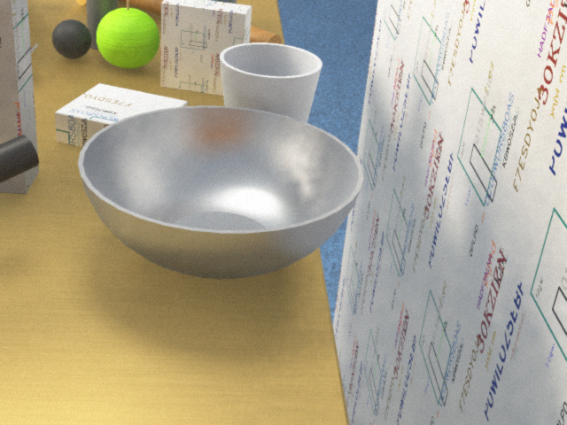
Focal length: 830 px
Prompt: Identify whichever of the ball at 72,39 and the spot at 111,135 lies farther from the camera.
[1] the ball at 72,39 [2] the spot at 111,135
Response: 1

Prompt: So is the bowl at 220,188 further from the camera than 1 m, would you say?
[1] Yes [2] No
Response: 2

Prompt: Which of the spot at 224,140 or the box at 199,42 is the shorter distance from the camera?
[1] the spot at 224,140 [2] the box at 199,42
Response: 1

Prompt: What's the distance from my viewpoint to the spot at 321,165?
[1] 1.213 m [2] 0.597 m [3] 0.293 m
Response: 2

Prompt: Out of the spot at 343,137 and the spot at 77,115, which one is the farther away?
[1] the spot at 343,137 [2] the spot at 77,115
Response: 1

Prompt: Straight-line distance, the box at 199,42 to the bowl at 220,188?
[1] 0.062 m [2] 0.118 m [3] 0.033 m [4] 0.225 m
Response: 4

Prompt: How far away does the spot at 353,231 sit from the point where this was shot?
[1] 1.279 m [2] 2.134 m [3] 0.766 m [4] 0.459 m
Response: 1

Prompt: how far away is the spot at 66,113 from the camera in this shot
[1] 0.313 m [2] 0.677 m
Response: 2

